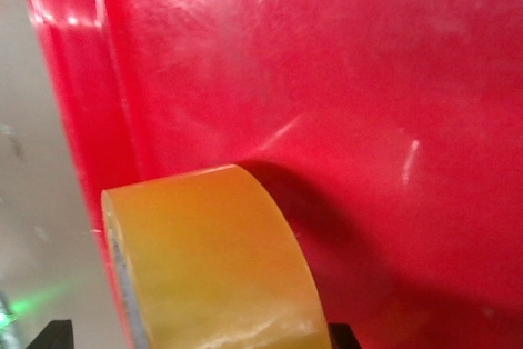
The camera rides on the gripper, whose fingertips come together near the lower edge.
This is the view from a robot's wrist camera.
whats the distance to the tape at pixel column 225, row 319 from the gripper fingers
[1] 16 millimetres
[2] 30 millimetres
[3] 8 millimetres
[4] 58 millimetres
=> 4
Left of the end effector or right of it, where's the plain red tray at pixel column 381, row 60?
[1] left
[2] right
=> 2
